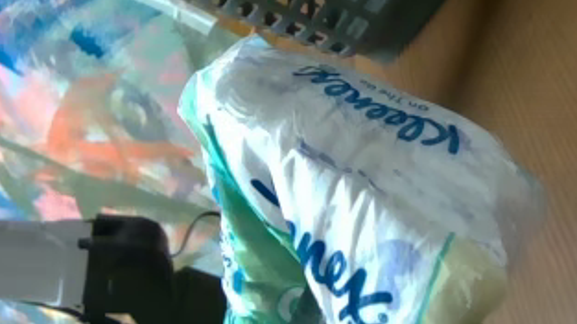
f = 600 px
Of the point at x=209, y=247 and the point at x=96, y=23, the lower depth value goes to the point at x=96, y=23.
The distance from the camera to the point at x=537, y=56 comes out to 13.9 in.
Between the point at x=439, y=313 and the point at x=176, y=45, the one more in the foreground is the point at x=439, y=313.
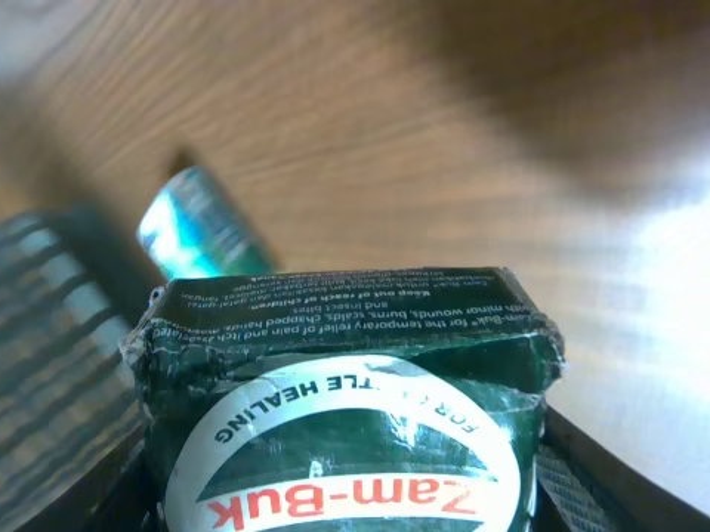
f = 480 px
Of the point at x=497, y=247 and the point at x=518, y=433, the lower depth value goes to the point at x=518, y=433.
The distance from the camera to the point at x=130, y=24 comes out to 8.1 in.
Between the point at x=670, y=59 and the point at x=333, y=215, the one more in the foreground is the point at x=670, y=59.
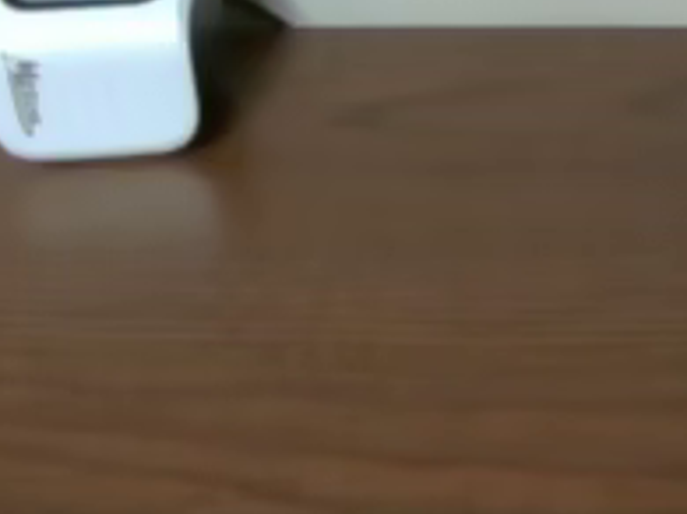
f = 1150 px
Of the point at x=47, y=441 and the point at x=315, y=160, the lower depth value goes to the point at x=47, y=441.
The distance from the camera to the point at x=153, y=258 comes out to 18.1 in.
Between the point at x=671, y=322 and the point at x=262, y=58, the one more in the foreground is the point at x=671, y=322.
